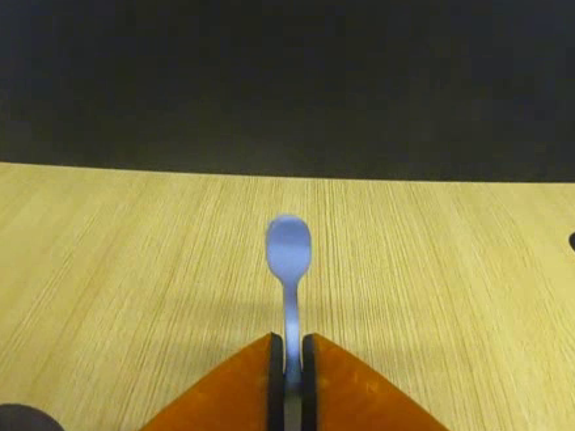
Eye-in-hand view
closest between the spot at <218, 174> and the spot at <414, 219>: the spot at <414, 219>
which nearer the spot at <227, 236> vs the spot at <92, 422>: the spot at <92, 422>
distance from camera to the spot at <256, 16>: 36.6 cm
